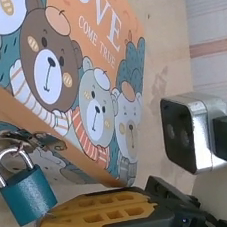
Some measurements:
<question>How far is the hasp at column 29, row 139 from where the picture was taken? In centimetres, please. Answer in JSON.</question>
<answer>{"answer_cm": 19.2}</answer>
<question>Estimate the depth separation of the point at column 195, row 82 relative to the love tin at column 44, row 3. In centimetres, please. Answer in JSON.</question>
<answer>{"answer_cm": 63.7}</answer>
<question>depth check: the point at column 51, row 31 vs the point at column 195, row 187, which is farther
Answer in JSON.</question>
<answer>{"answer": "point at column 195, row 187"}</answer>
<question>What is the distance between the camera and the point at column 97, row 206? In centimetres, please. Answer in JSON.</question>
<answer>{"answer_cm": 22.6}</answer>
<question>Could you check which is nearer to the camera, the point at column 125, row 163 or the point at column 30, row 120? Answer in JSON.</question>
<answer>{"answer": "point at column 30, row 120"}</answer>
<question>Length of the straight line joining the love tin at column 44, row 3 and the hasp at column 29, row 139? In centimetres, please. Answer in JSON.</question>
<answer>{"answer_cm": 6.6}</answer>
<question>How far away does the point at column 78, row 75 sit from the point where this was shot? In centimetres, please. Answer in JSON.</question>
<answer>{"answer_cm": 20.3}</answer>
